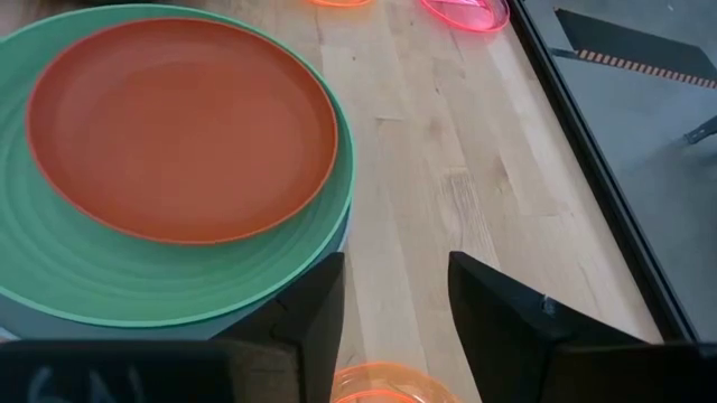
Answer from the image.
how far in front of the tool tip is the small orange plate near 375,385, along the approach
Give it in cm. 9.4
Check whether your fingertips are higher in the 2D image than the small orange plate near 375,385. yes
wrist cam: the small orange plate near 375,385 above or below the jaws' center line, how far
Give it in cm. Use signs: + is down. +14.9
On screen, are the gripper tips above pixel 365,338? yes
